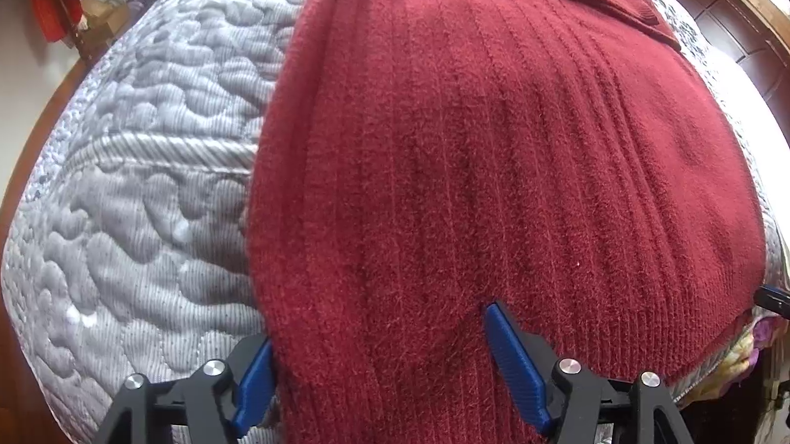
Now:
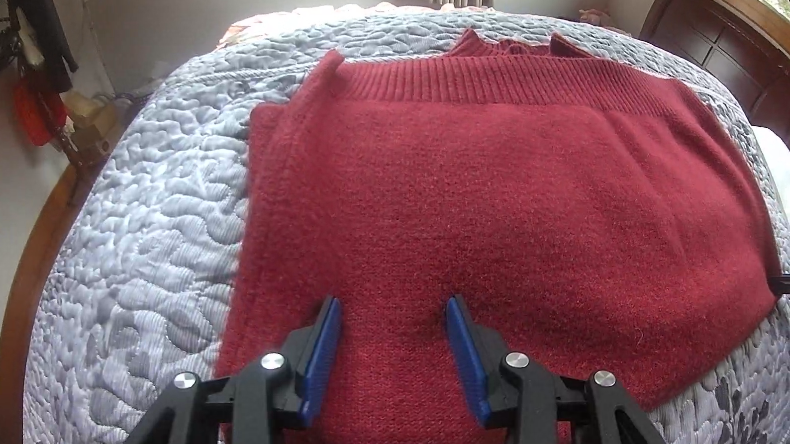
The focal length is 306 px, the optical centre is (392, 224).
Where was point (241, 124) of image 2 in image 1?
out of view
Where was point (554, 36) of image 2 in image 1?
out of view
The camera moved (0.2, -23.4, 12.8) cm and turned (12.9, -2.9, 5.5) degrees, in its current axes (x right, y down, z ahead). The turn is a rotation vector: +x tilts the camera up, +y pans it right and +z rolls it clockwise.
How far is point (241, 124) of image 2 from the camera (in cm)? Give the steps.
Same point in image 1: out of view, so can't triangulate
Estimated depth ≈ 21.2 cm
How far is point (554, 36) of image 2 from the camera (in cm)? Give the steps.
Same point in image 1: out of view, so can't triangulate
Estimated depth ≈ 24.1 cm
